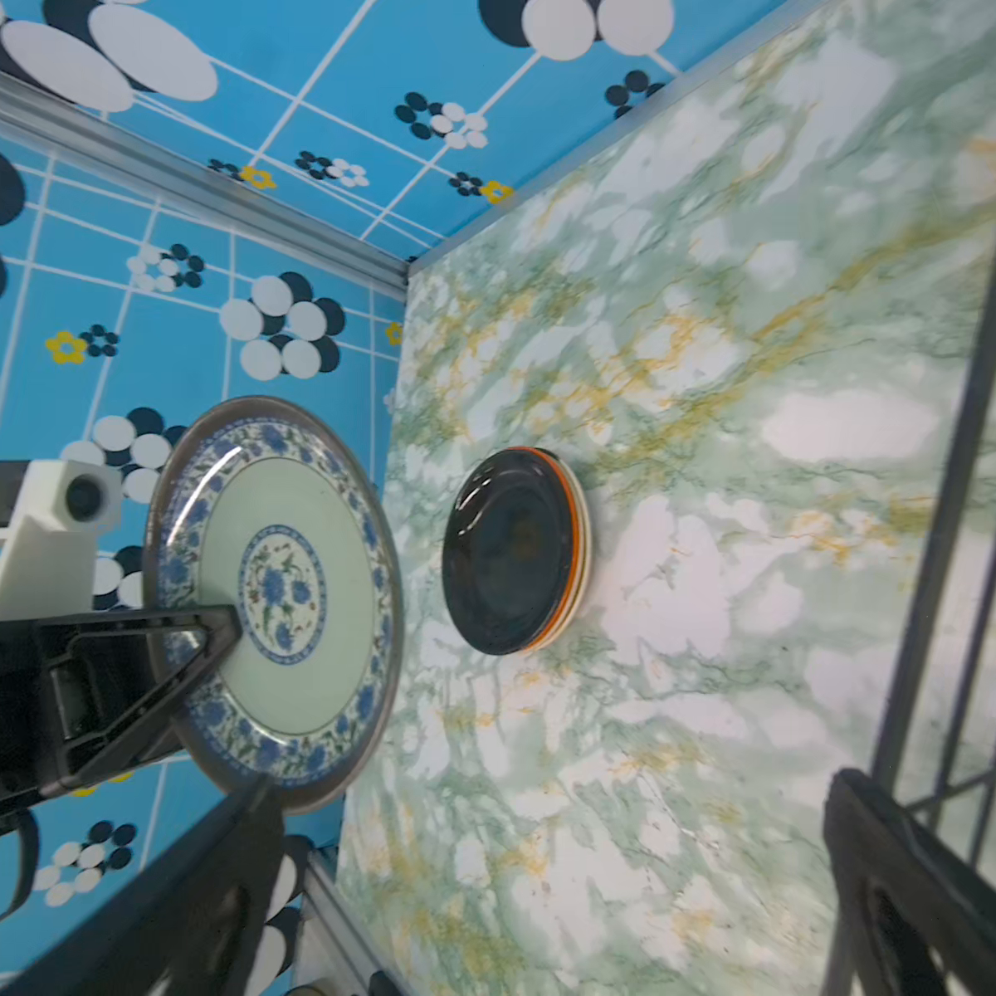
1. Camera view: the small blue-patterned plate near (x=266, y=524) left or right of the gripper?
left
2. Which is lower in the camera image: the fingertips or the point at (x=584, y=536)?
the fingertips
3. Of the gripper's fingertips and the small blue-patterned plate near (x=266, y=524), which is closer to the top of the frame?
the small blue-patterned plate near (x=266, y=524)
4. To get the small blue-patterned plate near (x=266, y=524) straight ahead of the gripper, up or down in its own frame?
down
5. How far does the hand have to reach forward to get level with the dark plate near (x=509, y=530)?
approximately 320mm
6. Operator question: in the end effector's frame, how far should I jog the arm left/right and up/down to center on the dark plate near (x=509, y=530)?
left 25mm, down 138mm
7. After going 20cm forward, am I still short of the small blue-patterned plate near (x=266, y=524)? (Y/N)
N
